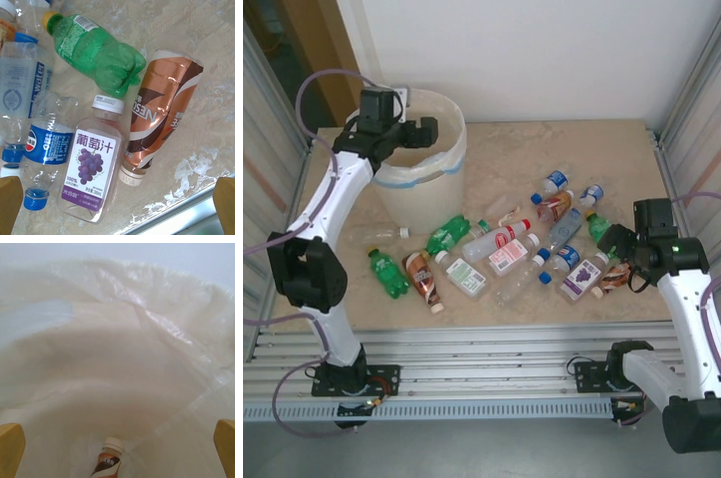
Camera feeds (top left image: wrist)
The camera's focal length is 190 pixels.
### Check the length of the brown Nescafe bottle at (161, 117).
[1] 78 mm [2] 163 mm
2

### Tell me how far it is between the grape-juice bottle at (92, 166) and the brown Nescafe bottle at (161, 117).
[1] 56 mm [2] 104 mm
2

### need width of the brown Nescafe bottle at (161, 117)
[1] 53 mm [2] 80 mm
1

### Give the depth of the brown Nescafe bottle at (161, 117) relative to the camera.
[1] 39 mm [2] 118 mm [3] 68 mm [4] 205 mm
4

